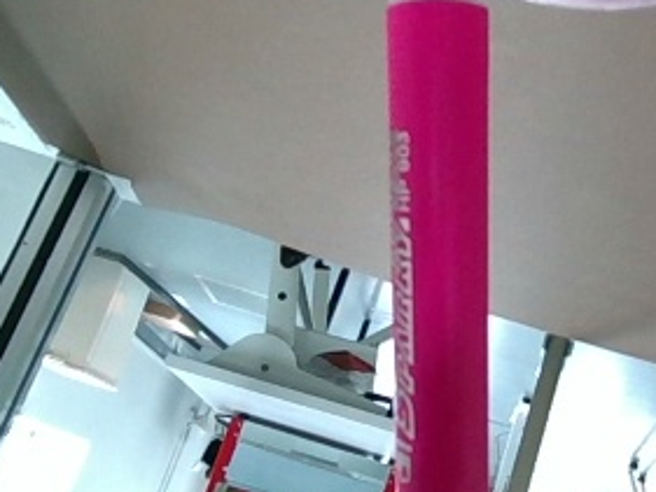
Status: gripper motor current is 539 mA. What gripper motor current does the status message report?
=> The gripper motor current is reported as 539 mA.
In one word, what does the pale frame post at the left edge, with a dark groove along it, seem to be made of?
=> Metal
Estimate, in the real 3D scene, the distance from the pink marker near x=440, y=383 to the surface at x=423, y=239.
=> 0.023 m.
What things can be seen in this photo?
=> A pink marker-like stick, a plain beige-grey surface, metal frame posts, a white bracket-like mechanism and a red frame are in view.
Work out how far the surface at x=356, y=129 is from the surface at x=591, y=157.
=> 0.131 m.
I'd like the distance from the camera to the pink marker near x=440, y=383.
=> 0.143 m.
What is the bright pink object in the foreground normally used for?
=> Writing or highlighting
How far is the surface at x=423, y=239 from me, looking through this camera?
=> 0.141 m.
